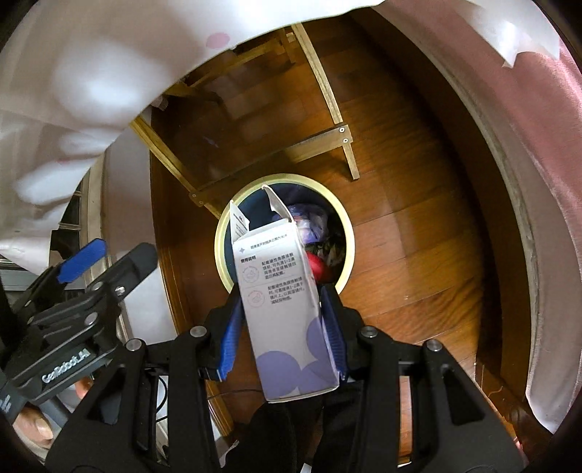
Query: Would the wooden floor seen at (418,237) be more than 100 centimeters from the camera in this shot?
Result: No
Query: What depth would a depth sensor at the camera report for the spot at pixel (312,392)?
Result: 8.5 centimeters.
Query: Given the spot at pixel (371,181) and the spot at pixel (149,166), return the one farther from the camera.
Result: The more distant is the spot at pixel (149,166).
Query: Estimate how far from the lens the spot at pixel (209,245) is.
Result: About 75.6 centimeters from the camera.
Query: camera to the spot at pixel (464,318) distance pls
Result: It's roughly 46.6 centimeters from the lens.
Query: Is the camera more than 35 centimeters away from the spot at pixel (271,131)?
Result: Yes
